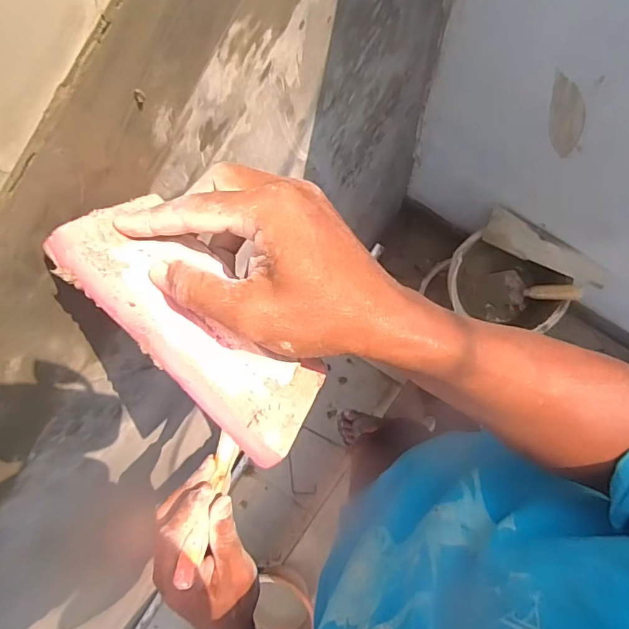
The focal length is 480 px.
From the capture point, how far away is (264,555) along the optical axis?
1754 mm

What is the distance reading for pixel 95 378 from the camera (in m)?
0.37

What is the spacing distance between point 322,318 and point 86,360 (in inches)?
8.28

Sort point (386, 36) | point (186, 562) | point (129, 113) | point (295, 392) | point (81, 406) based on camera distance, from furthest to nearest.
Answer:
point (386, 36), point (81, 406), point (186, 562), point (295, 392), point (129, 113)

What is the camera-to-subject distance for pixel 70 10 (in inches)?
7.46

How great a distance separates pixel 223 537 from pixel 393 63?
55.7cm

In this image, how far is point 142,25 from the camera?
0.21m

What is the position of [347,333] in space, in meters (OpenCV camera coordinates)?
(0.016, 0.009, 0.225)

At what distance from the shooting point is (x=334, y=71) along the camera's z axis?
0.44m

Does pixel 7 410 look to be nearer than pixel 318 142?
Yes

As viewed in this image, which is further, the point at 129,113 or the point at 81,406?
the point at 81,406

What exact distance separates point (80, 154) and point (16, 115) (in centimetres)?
3.2

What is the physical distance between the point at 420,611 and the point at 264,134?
347 millimetres

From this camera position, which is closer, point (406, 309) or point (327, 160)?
point (406, 309)

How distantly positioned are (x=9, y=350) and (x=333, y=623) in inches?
10.14

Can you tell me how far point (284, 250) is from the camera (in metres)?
0.21

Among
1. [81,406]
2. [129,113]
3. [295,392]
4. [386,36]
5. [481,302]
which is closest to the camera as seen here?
[129,113]

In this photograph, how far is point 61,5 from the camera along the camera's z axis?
0.622ft

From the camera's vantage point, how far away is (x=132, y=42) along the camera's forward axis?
0.21 meters

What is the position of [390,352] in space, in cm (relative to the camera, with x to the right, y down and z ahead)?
(3.8, 1.9, 23.5)

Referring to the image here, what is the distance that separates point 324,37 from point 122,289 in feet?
0.91

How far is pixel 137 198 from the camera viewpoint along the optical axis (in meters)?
0.28

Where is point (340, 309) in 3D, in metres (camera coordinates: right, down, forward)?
(0.012, -0.002, 0.220)
